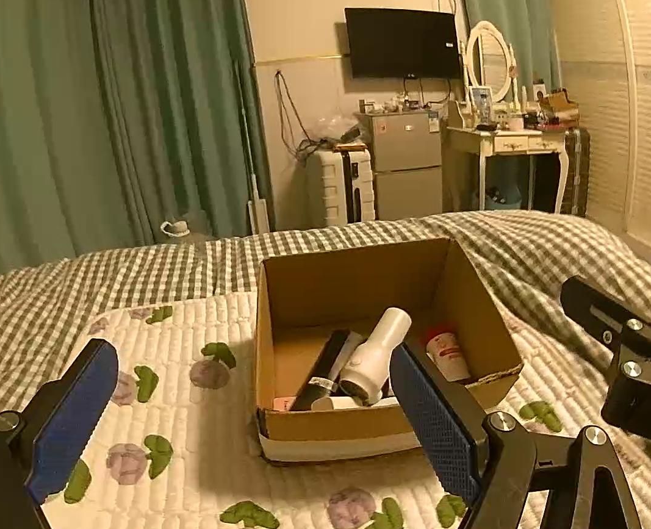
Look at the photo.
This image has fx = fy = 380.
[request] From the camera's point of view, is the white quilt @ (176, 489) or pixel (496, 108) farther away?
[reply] pixel (496, 108)
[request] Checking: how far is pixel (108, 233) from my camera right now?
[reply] 180.0 centimetres
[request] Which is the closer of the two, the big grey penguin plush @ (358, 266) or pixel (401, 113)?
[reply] not found
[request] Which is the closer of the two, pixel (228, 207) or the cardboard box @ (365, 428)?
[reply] the cardboard box @ (365, 428)
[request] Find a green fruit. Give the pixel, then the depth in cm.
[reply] can't see any green fruit
